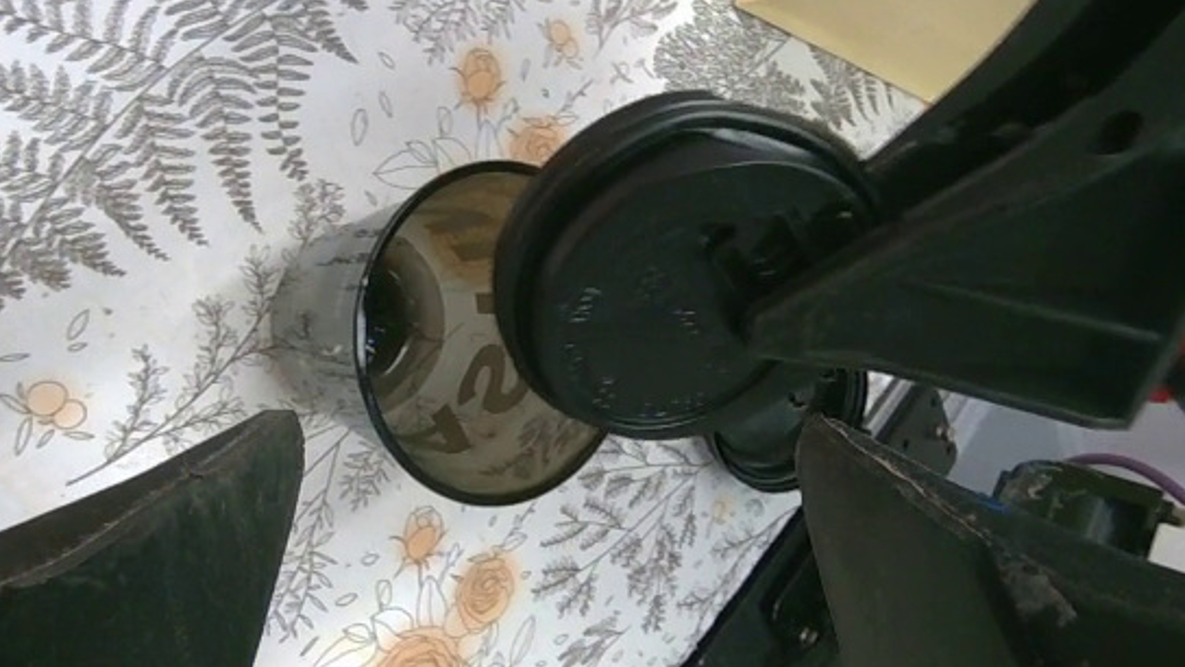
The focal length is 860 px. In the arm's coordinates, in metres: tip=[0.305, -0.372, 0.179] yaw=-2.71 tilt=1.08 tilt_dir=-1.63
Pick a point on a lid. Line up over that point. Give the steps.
Lid: pixel (678, 208)
Where the gripper would land: (377, 410)
Gap right in the picture ≈ 0.028 m
Gap up in the picture ≈ 0.042 m
Picture right, in the arm's axes = (cos(yaw), sin(yaw)) = (cos(-2.71), sin(-2.71)) = (-0.908, -0.418)
Picture up, in the arm's axes = (-sin(yaw), cos(yaw)) = (0.418, -0.908)
Move = gap right × picture right + gap up × picture up = 0.028 × (-0.908, -0.418) + 0.042 × (0.418, -0.908) = (-0.008, -0.050) m
Target = tip + move = (0.305, -0.372) + (-0.008, -0.050) = (0.297, -0.422) m
Distance to move = √((-0.008)² + (-0.050)²) = 0.051 m
Already lined up (within 0.02 m)? 0.051 ≥ 0.02, so no
